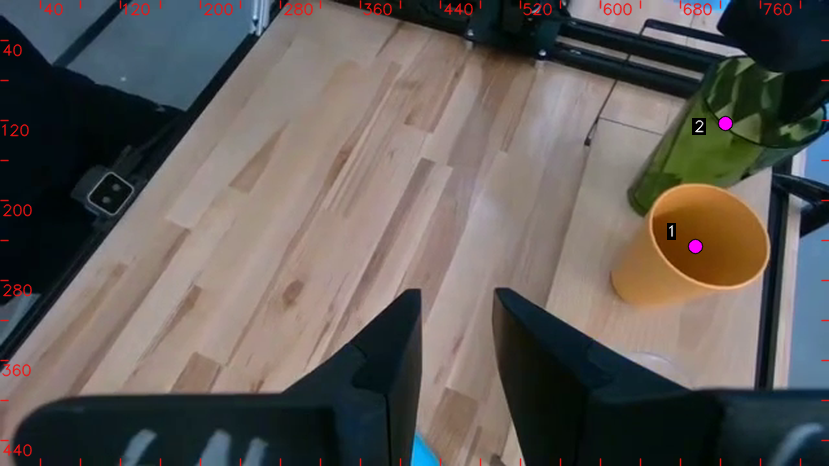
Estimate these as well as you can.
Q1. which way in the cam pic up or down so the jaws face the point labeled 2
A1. up

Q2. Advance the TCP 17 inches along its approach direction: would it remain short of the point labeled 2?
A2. no

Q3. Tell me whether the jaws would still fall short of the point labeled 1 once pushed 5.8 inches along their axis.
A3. yes

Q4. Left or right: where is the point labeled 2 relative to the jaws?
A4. right

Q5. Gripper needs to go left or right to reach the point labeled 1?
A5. right

